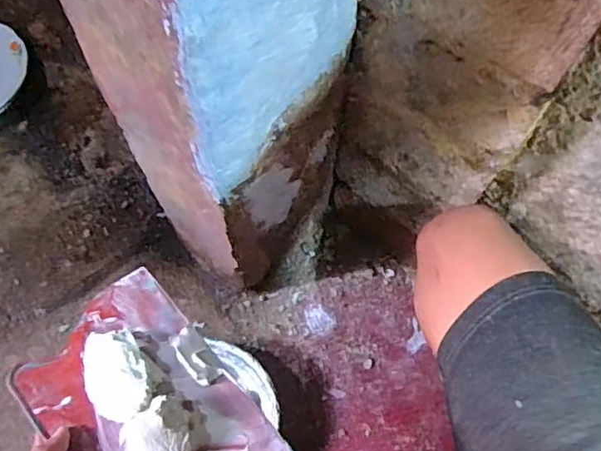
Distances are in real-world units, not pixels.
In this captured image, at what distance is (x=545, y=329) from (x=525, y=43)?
243 mm

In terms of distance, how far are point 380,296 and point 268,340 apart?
0.17 metres

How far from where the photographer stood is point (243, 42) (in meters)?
0.39

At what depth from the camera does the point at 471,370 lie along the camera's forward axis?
531mm

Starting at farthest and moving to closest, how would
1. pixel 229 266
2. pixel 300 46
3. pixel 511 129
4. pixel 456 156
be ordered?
pixel 229 266 > pixel 456 156 > pixel 511 129 > pixel 300 46

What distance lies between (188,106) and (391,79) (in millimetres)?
221

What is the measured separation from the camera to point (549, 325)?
20.17 inches

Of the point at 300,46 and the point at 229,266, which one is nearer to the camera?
the point at 300,46

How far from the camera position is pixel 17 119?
0.97 meters

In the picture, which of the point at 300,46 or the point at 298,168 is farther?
the point at 298,168

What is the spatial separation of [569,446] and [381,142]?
35.6 centimetres

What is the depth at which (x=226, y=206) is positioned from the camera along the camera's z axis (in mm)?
552

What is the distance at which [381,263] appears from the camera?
82.5cm

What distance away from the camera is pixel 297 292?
0.81 m

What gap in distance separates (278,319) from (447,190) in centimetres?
30.1

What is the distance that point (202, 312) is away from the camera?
798mm

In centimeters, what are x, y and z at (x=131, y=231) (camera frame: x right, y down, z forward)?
(-26.2, 1.4, 87.6)

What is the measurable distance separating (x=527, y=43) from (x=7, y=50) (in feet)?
2.89

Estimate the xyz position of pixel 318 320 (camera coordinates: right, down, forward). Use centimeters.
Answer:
(2.5, 13.9, 79.5)

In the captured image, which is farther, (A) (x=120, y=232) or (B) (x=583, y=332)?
(A) (x=120, y=232)

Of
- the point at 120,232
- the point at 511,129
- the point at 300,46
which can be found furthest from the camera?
the point at 120,232

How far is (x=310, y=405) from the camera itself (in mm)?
745

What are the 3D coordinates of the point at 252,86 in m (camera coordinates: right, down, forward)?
(-0.036, -0.097, 0.432)
